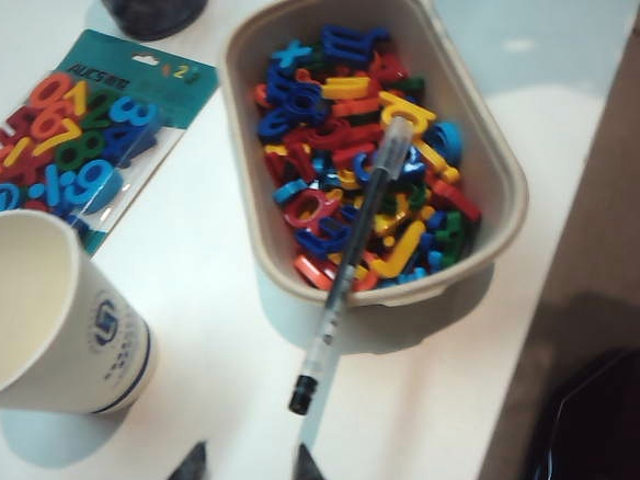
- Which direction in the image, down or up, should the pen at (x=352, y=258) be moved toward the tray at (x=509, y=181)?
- Up.
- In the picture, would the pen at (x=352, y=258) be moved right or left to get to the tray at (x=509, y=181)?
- Right.
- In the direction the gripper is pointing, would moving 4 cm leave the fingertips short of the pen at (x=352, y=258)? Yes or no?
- Yes.
